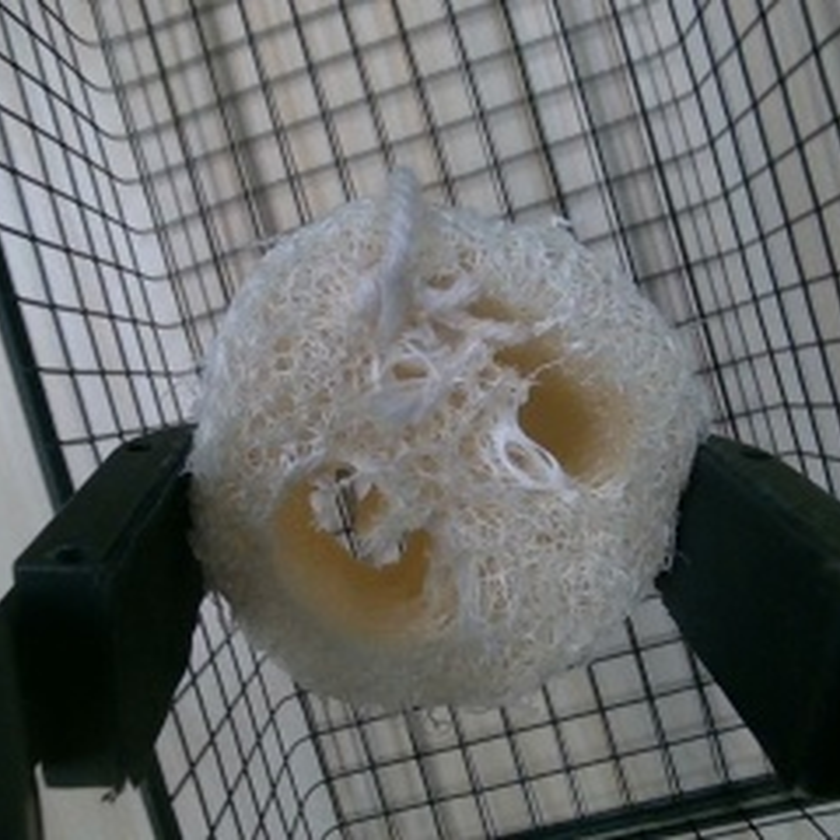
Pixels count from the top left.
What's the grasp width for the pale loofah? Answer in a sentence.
A grasp on the pale loofah requires a jaw opening of about 5.3 cm.
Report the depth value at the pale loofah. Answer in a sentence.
The depth at the pale loofah is 7.3 cm.
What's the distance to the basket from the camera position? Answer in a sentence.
Seen from the camera, the basket lies at a depth of 18.9 cm.
